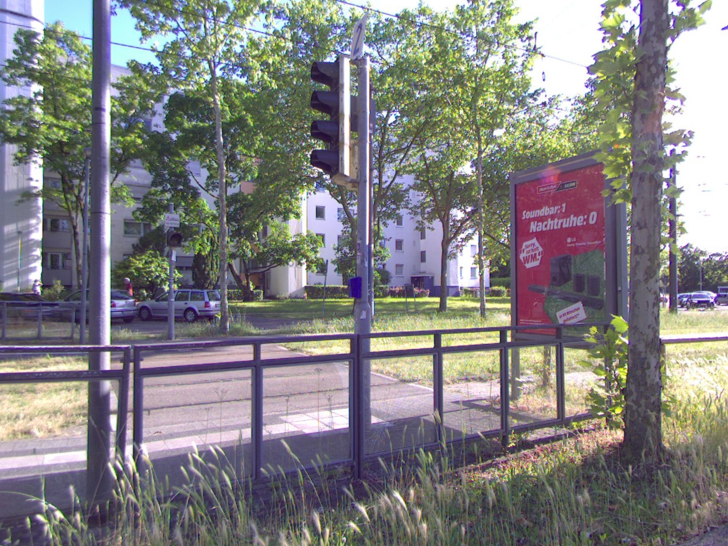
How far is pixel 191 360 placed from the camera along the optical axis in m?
9.22

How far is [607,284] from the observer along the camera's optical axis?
4.98 meters

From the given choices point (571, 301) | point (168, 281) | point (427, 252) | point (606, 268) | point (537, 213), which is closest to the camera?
point (606, 268)

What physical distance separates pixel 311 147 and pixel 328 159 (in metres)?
0.18

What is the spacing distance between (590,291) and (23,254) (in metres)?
37.0

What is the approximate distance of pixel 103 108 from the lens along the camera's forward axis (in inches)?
108

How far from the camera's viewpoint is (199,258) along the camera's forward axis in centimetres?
3953

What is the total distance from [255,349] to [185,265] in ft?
115

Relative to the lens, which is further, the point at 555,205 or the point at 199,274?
the point at 199,274

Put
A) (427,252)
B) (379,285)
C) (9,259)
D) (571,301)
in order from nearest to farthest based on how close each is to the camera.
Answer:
(571,301), (9,259), (379,285), (427,252)

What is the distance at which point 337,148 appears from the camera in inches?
179

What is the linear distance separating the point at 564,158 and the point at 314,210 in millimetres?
49554

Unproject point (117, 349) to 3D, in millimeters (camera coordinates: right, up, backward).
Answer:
(-5287, -1588, -10489)

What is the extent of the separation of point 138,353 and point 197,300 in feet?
38.7

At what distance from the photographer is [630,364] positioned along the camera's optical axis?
12.5 ft

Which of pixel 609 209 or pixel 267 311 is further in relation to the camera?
pixel 267 311

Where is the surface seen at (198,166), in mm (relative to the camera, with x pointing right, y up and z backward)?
(-14725, 9055, -43801)

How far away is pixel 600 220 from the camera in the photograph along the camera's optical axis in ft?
16.7

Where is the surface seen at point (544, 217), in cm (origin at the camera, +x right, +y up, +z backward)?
(203, 60, -571)

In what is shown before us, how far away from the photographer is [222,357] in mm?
9452

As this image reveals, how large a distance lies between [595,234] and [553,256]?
0.55 meters

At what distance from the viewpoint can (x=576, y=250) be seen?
5327 mm

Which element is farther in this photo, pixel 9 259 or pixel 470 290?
pixel 470 290
